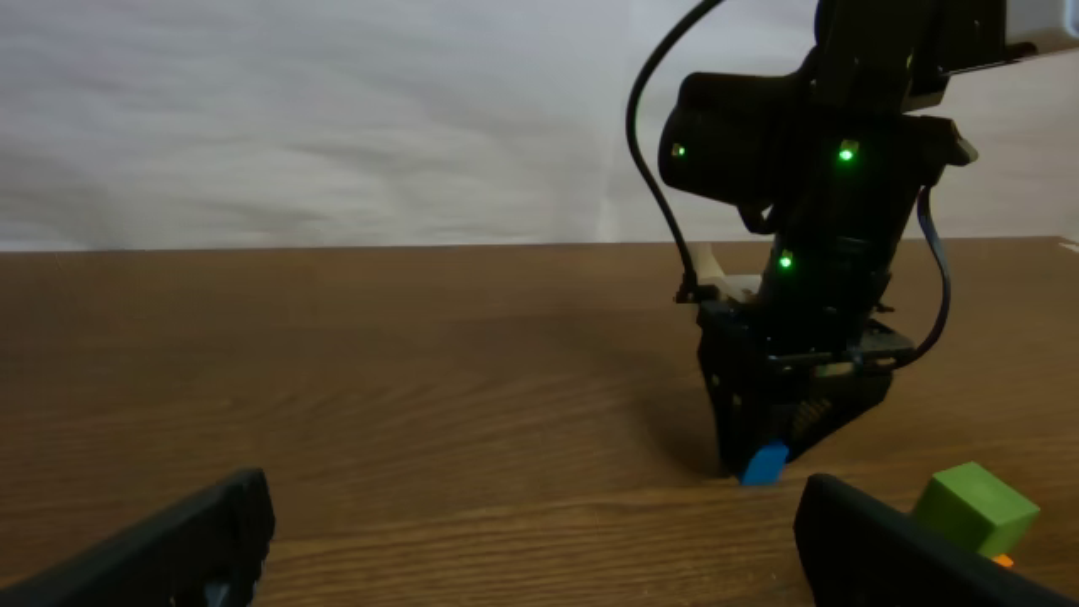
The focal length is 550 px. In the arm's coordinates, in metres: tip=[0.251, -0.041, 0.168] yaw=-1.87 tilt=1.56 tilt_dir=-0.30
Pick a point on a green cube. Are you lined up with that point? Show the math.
Green cube: pixel (977, 504)
Where the gripper would land, going straight down: below the image
Gap right in the image ≈ 0.185 m
Gap up in the image ≈ 0.101 m
Image right, in the arm's axes = (cos(yaw), sin(yaw)) = (cos(-1.87), sin(-1.87)) = (-0.295, -0.956)
Image up, in the arm's axes = (-sin(yaw), cos(yaw)) = (0.956, -0.295)
Move = gap right * image right + gap up * image up = 0.185 * (-0.295, -0.956) + 0.101 * (0.956, -0.295) = (0.042, -0.207) m
Target = tip + move = (0.251, -0.041) + (0.042, -0.207) = (0.293, -0.248) m
Length of the move = sqrt(0.042^2 + (-0.207)^2) = 0.211 m
Lined up (within 0.02 m)? 0.211 >= 0.02, so no
